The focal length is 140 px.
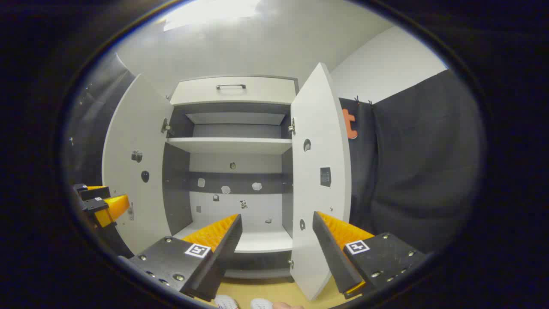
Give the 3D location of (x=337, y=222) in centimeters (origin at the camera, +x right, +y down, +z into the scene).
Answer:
(6.2, 7.3, 11.4)

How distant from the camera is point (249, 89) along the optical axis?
450 mm

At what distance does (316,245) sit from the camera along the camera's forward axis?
9.81 inches

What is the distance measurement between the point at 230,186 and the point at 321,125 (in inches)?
22.06

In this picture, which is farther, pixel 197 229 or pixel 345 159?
pixel 197 229

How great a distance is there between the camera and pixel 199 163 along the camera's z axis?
63.8 centimetres

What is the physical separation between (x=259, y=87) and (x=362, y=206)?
0.973m

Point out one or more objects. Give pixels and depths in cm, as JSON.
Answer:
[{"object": "shoe cabinet", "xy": [233, 146], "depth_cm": 50.8}]

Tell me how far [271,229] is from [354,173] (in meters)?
0.626

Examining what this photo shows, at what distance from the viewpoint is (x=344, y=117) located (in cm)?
85.2

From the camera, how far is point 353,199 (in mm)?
739

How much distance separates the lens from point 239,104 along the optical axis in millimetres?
452

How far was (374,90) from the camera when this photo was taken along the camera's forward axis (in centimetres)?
93.9

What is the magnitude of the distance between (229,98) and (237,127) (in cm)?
27.3

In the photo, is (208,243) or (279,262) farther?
(279,262)

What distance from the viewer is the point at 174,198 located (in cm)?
43.9

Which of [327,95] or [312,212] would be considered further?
[312,212]

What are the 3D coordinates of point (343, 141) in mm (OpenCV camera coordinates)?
(110, -30, 201)
